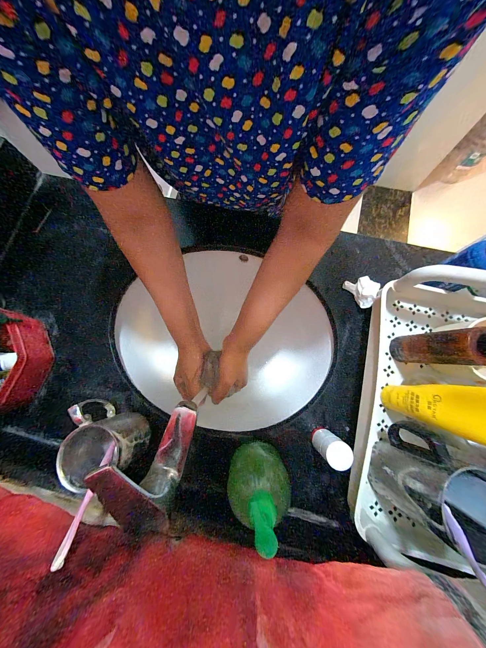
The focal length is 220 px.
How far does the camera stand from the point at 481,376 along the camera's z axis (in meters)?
0.279

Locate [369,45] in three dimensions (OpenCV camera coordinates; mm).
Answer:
(80, -176, 138)

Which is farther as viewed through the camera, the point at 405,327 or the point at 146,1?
the point at 405,327

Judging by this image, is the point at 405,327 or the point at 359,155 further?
the point at 405,327

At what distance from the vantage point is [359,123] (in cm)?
17.4

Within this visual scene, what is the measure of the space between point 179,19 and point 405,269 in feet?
1.517

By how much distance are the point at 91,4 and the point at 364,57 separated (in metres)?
0.179

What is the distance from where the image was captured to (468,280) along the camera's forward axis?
0.989 feet

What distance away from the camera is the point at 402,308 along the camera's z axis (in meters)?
0.366

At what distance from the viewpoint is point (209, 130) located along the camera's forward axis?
23.0cm

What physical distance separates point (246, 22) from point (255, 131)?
6.6cm

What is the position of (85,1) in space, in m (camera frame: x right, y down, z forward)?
(-0.100, -0.205, 0.139)

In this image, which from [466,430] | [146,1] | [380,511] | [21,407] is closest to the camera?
[146,1]

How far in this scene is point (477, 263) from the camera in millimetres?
275

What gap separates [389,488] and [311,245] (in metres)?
0.352

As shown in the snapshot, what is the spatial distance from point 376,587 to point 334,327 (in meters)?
0.320

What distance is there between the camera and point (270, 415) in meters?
0.482

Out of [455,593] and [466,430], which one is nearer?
[455,593]

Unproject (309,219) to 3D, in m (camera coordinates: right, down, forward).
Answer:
(0.088, -0.137, 0.288)

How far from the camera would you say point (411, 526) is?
0.308 m

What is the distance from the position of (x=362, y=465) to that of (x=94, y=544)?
1.025 ft

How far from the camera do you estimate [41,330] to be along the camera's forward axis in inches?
15.53

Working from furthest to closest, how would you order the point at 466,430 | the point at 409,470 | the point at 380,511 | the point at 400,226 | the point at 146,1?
1. the point at 400,226
2. the point at 380,511
3. the point at 409,470
4. the point at 466,430
5. the point at 146,1
